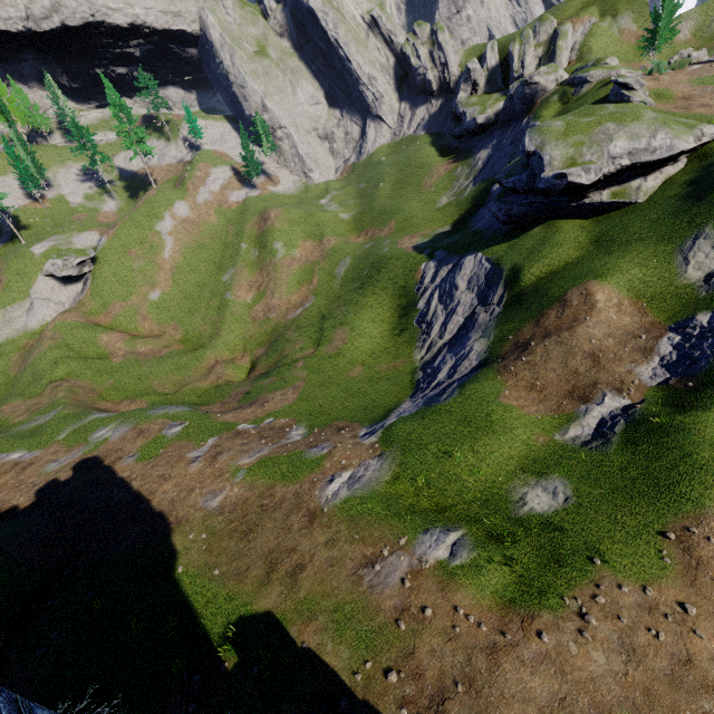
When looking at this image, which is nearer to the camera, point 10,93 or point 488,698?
point 488,698

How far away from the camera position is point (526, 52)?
2014 inches

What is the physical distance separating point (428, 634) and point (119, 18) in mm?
99152

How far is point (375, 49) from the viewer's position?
6694 cm

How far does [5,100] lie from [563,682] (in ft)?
339

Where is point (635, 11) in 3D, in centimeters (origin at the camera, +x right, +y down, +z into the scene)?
(3781, -4691, 4850)

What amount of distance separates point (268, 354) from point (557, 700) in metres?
39.8

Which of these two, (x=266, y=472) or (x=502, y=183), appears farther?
(x=502, y=183)

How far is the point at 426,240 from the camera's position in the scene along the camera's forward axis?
4584 cm

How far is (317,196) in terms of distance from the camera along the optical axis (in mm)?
68625

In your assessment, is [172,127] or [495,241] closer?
[495,241]

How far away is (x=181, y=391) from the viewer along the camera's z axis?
41.2 m

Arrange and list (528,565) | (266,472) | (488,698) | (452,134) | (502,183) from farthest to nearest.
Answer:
(452,134)
(502,183)
(266,472)
(528,565)
(488,698)

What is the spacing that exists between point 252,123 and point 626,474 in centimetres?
8272

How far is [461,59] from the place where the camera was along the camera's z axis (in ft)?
209

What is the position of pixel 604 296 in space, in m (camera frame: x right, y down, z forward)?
(16.24, -4.00, 23.47)

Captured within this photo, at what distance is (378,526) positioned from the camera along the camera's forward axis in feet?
56.7

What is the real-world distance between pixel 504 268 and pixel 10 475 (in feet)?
143

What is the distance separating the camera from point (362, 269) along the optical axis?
4828cm

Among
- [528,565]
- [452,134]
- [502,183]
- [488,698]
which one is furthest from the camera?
[452,134]

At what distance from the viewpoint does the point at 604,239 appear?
2684cm

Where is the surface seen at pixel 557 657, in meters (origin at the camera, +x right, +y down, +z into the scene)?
(6.39, 9.59, 11.38)

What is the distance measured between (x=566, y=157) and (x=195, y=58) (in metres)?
84.1
